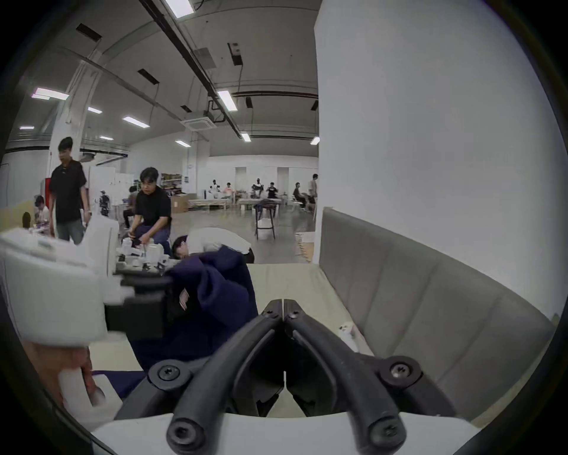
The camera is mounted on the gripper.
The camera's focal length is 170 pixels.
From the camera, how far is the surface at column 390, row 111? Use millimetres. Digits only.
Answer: 397
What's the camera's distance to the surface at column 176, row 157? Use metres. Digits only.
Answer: 7.415
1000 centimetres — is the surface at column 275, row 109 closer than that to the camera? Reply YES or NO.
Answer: YES.
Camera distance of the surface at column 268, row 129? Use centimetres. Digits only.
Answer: 790.4
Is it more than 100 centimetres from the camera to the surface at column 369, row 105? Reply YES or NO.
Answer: NO.
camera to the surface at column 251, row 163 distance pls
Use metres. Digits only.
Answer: 8.019
